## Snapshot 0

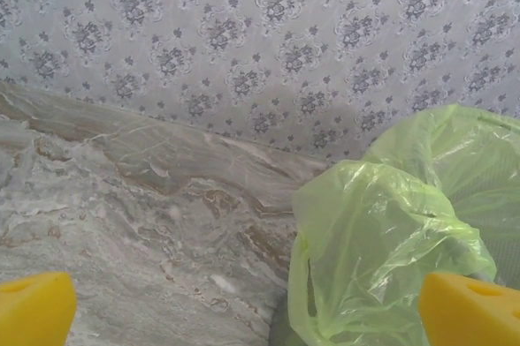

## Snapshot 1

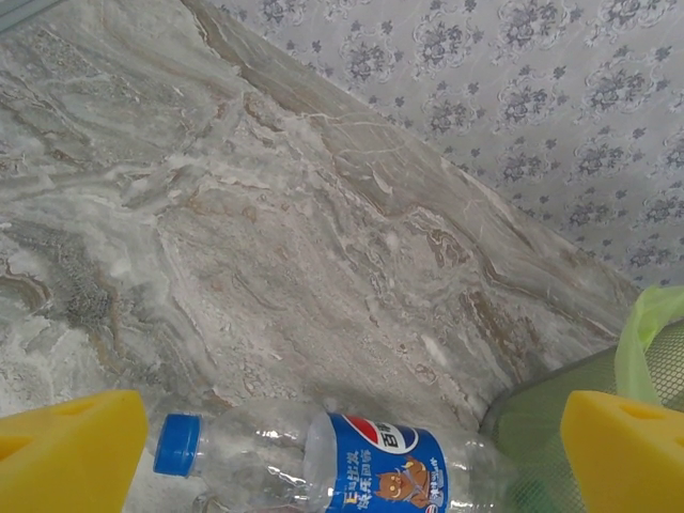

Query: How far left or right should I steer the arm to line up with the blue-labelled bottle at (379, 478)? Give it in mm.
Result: right by 16
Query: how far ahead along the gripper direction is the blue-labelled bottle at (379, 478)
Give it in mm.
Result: 93
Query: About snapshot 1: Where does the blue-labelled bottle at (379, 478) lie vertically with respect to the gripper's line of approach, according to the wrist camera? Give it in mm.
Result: down by 147
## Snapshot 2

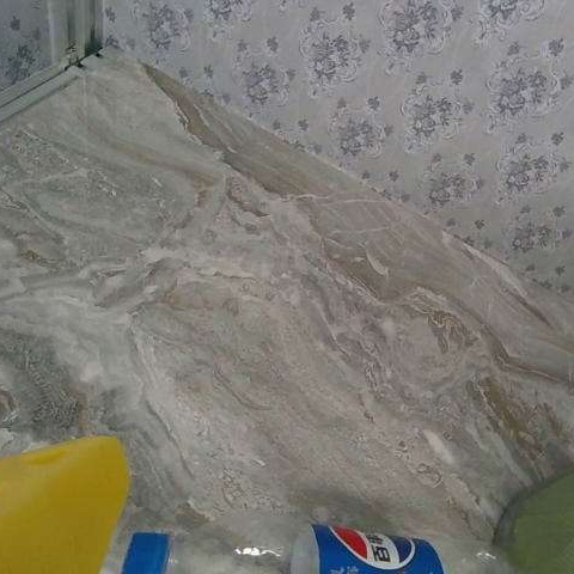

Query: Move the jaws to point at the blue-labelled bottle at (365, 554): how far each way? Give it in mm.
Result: right by 5, down by 172
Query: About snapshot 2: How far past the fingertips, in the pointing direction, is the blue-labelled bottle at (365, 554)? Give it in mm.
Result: 100
